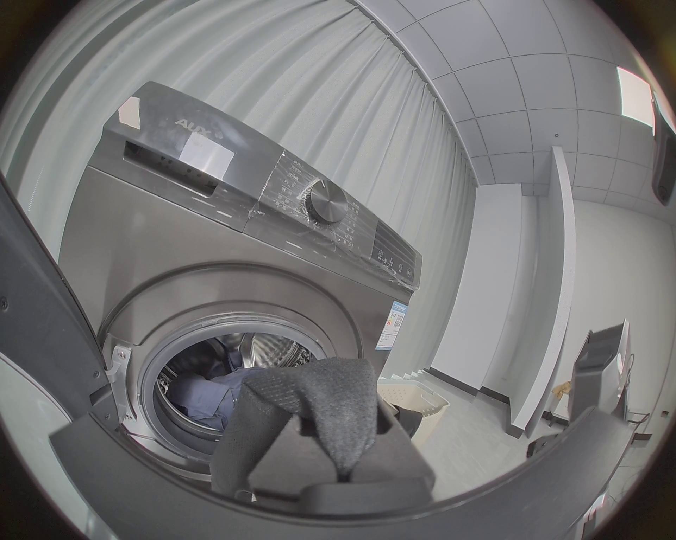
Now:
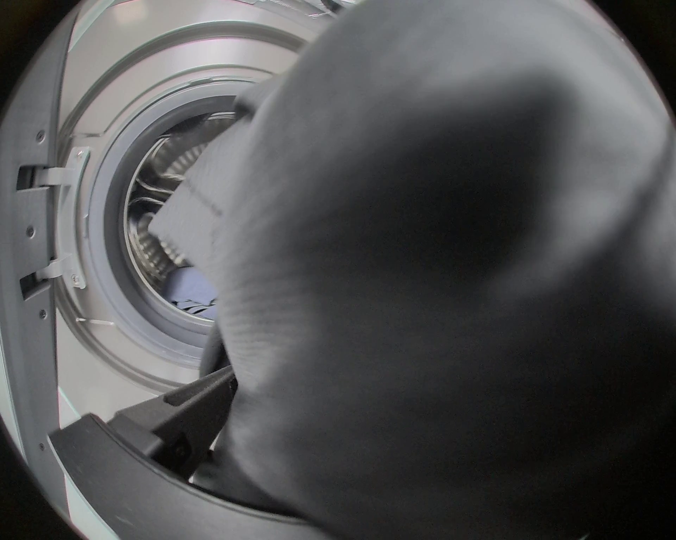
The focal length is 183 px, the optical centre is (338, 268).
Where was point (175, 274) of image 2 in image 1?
[183, 381]
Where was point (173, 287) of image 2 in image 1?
[183, 394]
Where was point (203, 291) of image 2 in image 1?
[208, 403]
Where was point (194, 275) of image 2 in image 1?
[199, 387]
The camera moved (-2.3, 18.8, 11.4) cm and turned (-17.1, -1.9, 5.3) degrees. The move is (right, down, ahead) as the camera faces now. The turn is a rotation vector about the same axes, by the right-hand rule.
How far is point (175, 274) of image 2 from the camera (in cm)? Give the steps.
In image 1: (183, 381)
Lens distortion: too large to triangulate
Depth by eye ≈ 27.7 cm
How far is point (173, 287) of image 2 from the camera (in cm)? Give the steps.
In image 1: (183, 394)
Lens distortion: too large to triangulate
Depth by eye ≈ 25.7 cm
